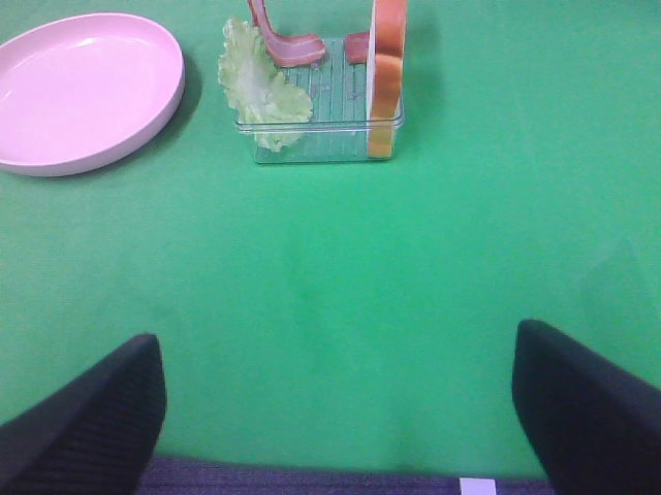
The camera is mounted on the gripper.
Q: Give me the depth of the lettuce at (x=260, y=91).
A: 44.5 centimeters
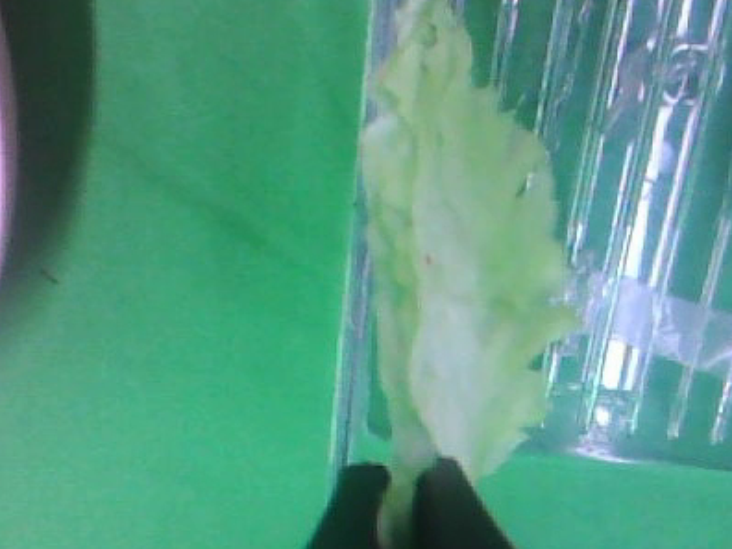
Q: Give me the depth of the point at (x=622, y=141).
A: 19.8 centimeters
